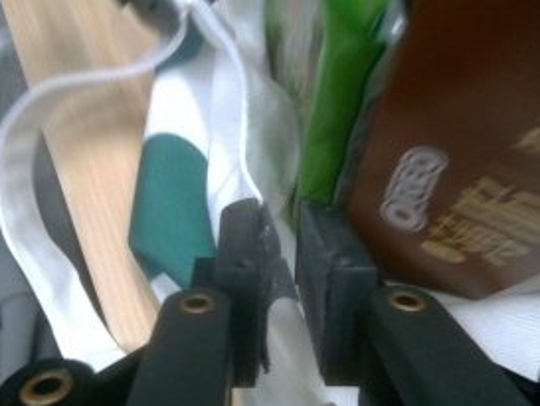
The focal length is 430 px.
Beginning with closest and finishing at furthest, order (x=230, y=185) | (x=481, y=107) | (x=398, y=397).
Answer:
1. (x=398, y=397)
2. (x=481, y=107)
3. (x=230, y=185)

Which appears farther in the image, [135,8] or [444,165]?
[135,8]

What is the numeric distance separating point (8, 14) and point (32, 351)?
0.723 feet

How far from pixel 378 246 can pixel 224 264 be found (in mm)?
80

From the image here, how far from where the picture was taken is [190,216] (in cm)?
15.4

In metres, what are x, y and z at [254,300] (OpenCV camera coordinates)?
(-0.003, 0.017, 0.077)

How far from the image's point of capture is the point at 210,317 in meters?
0.066

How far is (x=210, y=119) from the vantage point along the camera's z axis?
166 millimetres

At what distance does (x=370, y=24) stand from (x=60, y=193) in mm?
222

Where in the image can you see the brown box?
(513, 135)

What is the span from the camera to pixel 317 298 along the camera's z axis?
8.4cm

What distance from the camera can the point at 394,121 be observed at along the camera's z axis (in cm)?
9.6

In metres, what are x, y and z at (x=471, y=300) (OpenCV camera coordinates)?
(0.074, 0.036, 0.163)

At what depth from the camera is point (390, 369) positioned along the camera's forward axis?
0.062 m

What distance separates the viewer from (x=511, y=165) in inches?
3.82

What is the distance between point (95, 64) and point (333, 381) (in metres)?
0.237

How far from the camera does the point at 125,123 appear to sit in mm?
228

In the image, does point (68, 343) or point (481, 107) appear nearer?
point (481, 107)
